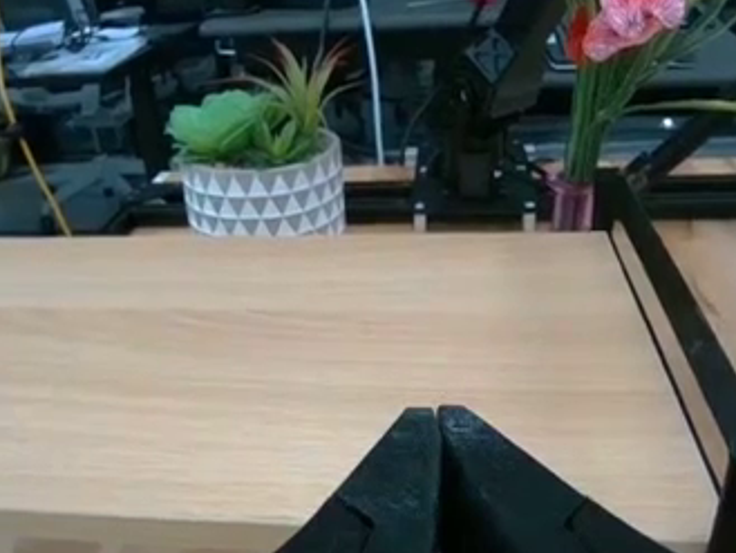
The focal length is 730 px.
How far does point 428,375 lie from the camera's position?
0.27 m

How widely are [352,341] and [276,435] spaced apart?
0.201 feet

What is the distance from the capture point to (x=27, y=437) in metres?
0.24

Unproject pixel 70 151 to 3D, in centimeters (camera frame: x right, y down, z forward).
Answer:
(-130.0, -54.4, 314.2)

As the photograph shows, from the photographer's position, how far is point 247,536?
207 millimetres

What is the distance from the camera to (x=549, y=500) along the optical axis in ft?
0.24

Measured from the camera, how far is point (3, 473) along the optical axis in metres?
0.23

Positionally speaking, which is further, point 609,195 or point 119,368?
point 609,195

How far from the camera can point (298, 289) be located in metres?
0.33

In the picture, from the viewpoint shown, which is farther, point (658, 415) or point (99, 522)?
point (658, 415)

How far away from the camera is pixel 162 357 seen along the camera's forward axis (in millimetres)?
285

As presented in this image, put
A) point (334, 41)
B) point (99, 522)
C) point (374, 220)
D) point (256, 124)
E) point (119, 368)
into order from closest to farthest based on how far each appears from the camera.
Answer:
point (99, 522) → point (119, 368) → point (256, 124) → point (374, 220) → point (334, 41)

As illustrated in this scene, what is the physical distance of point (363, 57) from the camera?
1042mm

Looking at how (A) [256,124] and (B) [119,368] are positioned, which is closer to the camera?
(B) [119,368]

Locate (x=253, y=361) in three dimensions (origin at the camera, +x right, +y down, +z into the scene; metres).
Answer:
(-0.045, 0.033, 0.279)

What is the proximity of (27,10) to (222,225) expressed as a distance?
7.611 feet

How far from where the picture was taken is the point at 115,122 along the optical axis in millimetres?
2763

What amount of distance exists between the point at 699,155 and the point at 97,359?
0.81m

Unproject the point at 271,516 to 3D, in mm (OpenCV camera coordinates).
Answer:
(-28, 70, 206)

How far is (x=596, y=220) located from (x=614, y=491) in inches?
7.23

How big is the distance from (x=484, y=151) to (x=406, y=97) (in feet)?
1.28

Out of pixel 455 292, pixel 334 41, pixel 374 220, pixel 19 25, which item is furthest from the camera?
pixel 19 25

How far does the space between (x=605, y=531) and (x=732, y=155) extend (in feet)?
3.05
